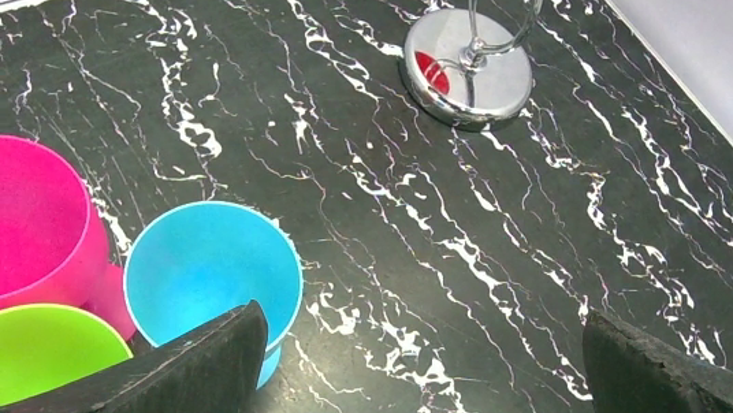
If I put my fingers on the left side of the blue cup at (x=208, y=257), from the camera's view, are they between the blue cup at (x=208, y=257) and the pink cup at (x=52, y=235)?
yes
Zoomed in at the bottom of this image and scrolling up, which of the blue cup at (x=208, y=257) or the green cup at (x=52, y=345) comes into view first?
the green cup
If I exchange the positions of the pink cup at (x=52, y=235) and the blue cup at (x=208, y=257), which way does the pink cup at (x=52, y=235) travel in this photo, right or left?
right
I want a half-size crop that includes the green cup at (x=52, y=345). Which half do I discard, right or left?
right
